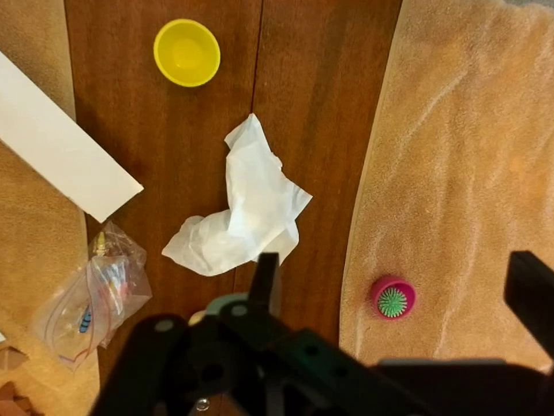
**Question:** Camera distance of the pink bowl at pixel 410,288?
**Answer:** about 54.2 cm

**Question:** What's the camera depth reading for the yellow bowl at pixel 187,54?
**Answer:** about 43.5 cm

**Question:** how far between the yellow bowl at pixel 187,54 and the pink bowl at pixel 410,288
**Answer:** about 38.5 cm

